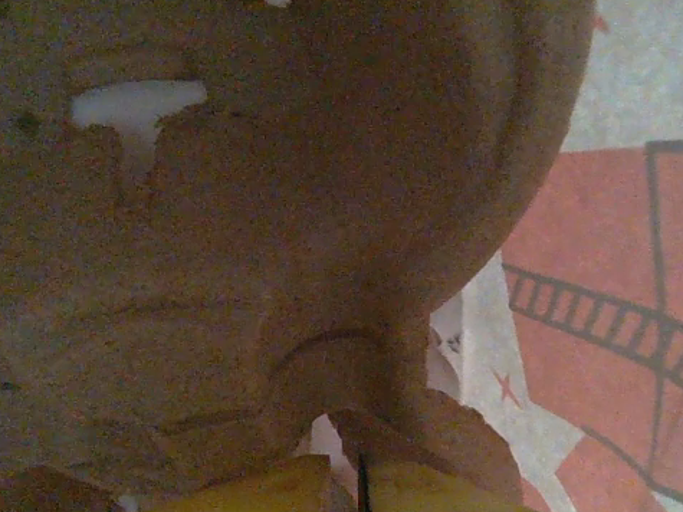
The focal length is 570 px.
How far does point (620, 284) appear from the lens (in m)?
0.145

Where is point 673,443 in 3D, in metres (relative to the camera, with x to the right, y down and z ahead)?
(0.098, 0.055, 0.166)

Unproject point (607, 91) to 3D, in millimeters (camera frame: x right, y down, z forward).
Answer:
(57, -35, 122)

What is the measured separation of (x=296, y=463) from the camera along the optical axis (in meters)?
0.084

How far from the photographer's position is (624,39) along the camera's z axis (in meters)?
0.118

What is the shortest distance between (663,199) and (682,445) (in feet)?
0.260

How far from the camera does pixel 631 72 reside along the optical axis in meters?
0.122

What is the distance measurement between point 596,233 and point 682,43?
4.4 cm

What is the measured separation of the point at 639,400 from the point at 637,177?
0.067 metres

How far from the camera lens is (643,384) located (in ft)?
0.517

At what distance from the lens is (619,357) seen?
6.06 inches

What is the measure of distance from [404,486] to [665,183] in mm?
102

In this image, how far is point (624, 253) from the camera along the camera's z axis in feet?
0.465

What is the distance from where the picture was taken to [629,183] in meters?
0.133

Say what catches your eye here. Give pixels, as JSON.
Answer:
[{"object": "brown pulp cup carrier", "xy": [239, 215]}]
